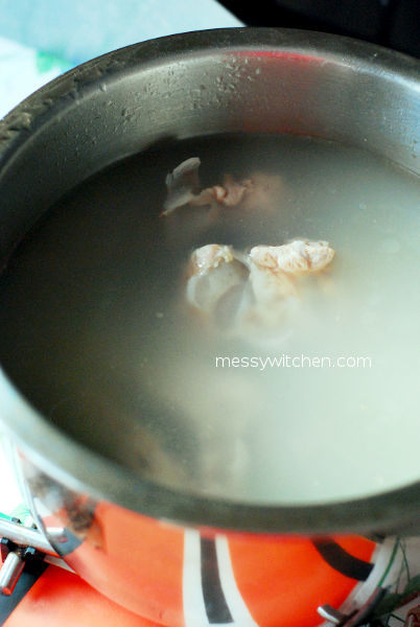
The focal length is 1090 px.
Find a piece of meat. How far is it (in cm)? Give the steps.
Position in the image: (253, 283)
Opposite edges: (187, 300), (331, 259)
Size in the image = sqrt((331 - 187)**2 + (300 - 259)**2) = 150 px
Real size ~ 7.5 cm
Depth = focal length * real size / size in the image = 1090 * 7.5 / 150 = 54.5 cm
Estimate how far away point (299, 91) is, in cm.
57.9
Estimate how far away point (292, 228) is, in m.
0.58
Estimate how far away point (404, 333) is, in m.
0.53
